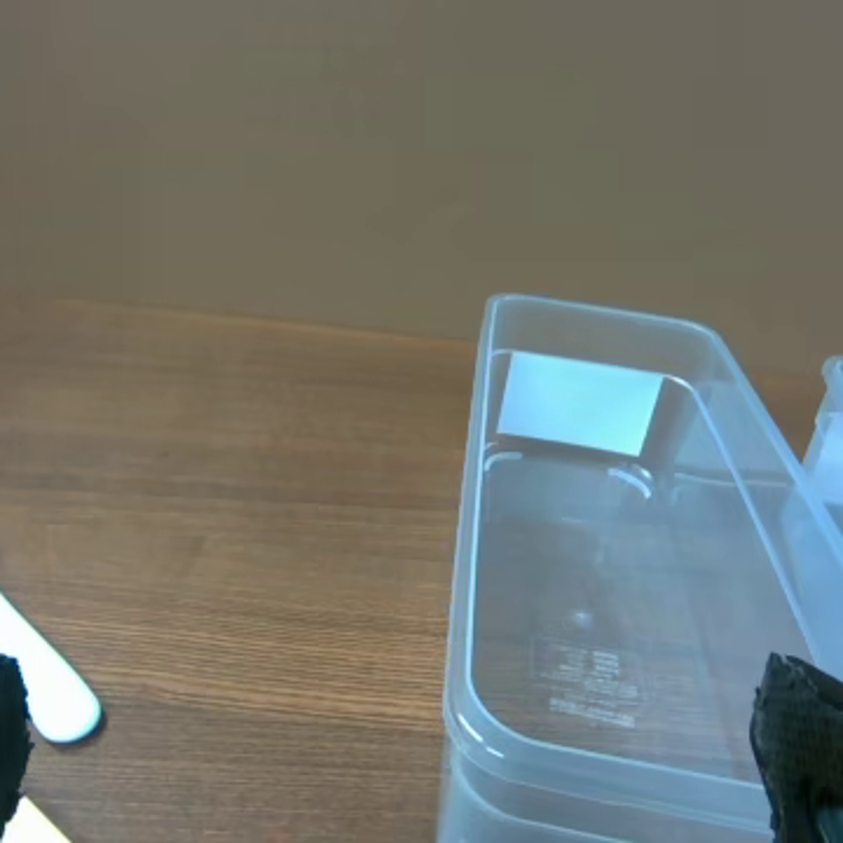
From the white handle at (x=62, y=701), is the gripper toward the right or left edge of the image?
right
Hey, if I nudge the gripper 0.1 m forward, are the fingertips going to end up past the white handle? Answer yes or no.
No.
